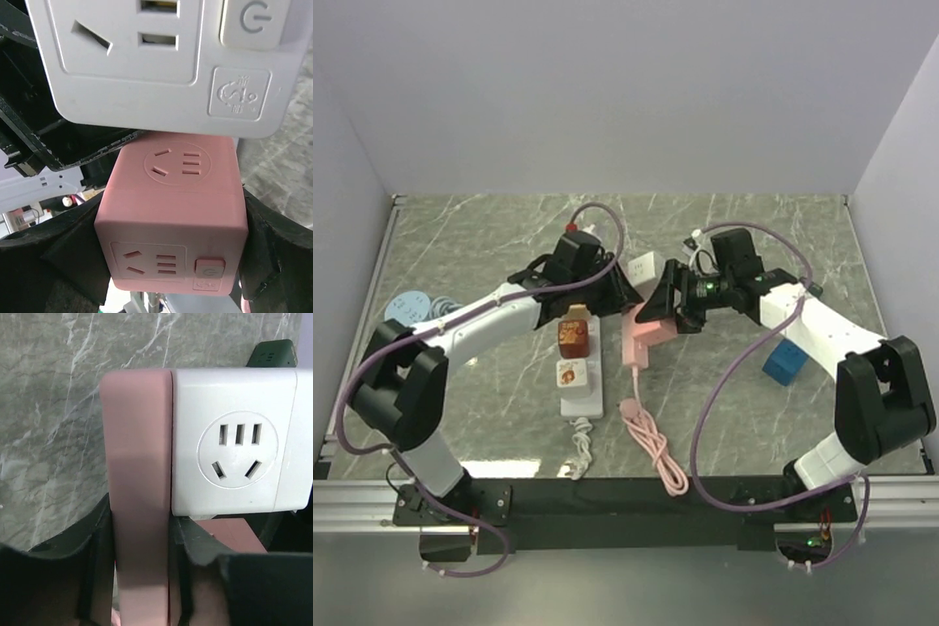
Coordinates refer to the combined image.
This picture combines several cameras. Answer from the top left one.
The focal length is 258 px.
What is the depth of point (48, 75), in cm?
6.8
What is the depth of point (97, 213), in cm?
10.6
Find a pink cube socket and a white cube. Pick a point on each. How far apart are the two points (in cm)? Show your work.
Pink cube socket: at (174, 209), depth ≈ 9.7 cm
White cube: at (167, 59), depth ≈ 6.4 cm
Gap across the image ≈ 4.4 cm
Depth gap = 9.7 - 6.4 = 3.3 cm
Total distance = √(gap across the image² + depth gap²) = √(4.4² + 3.3²) = 5.5 cm
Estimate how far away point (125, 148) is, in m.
0.12
